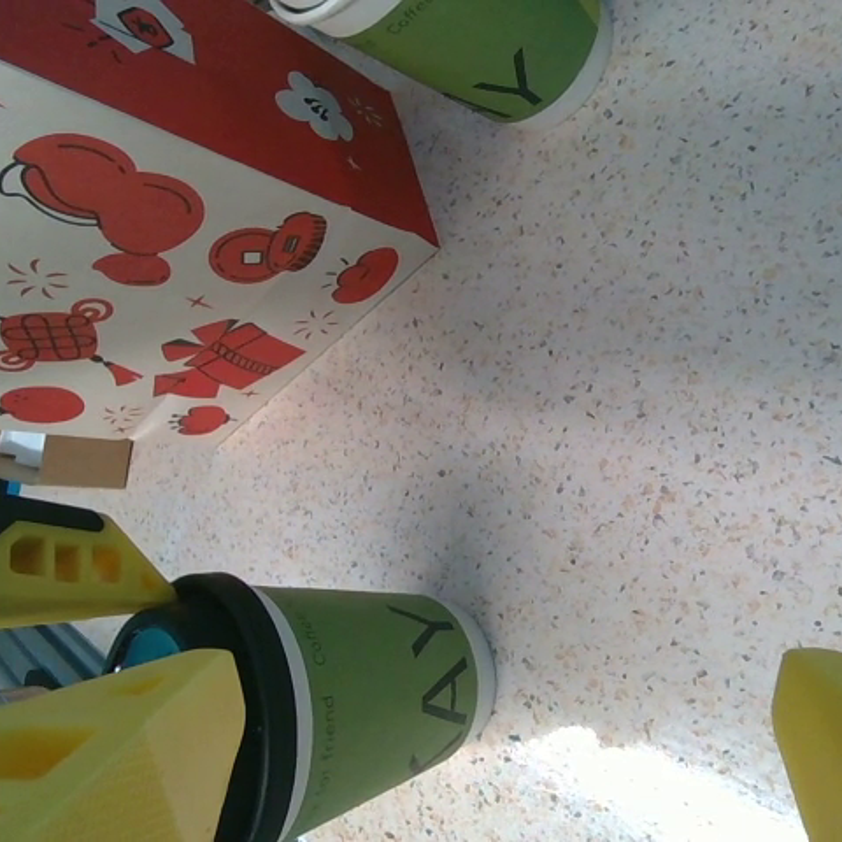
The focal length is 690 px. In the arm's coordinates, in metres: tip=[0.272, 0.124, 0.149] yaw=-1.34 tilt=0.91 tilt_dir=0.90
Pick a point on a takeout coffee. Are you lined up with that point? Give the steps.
Takeout coffee: at (362, 704)
Where the gripper would land, going straight down: (804, 618)
Offset right in the image ≈ -0.111 m
Offset up in the image ≈ -0.024 m
Image right, in the arm's axes = (cos(yaw), sin(yaw)) = (cos(-1.34), sin(-1.34)) = (0.229, -0.973)
Image up, in the arm's axes = (-sin(yaw), cos(yaw)) = (0.973, 0.229)
Move = offset right × image right + offset up × image up = -0.111 × (0.229, -0.973) + (-0.024) × (0.973, 0.229) = (-0.049, 0.103) m
New position = tip + move = (0.272, 0.124) + (-0.049, 0.103) = (0.223, 0.227) m
Length of the move = √((-0.049)² + 0.103²) = 0.114 m
Lined up (within 0.02 m)? 0.114 ≥ 0.02, so no
